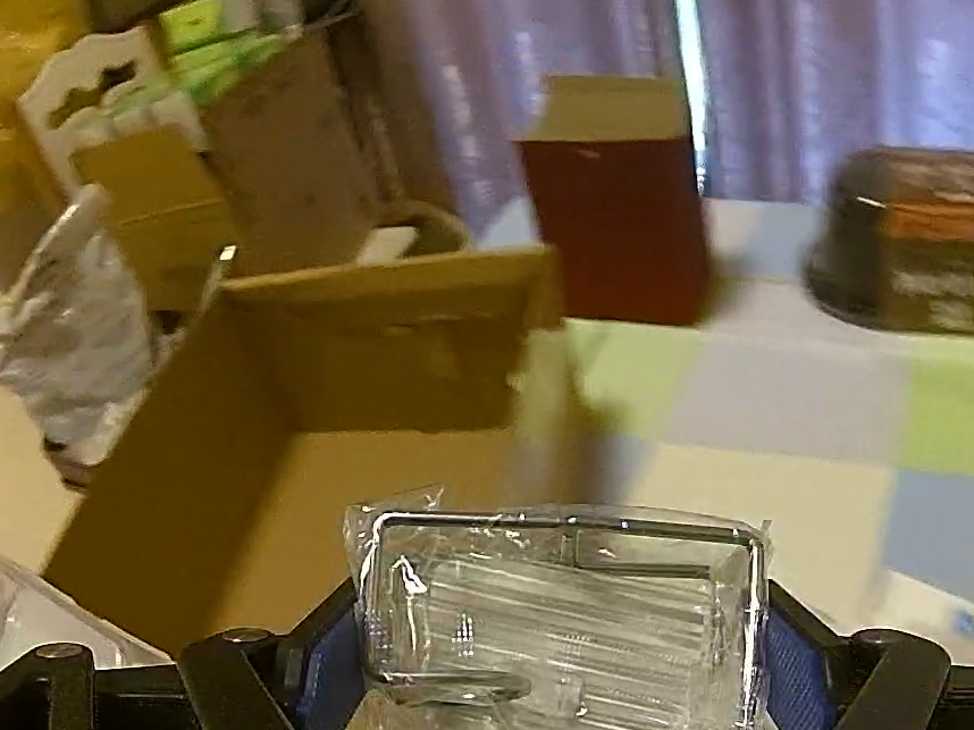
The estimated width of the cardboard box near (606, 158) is 4 in.
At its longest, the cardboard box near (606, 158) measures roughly 7 in.
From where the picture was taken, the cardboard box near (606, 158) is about 20 in away.
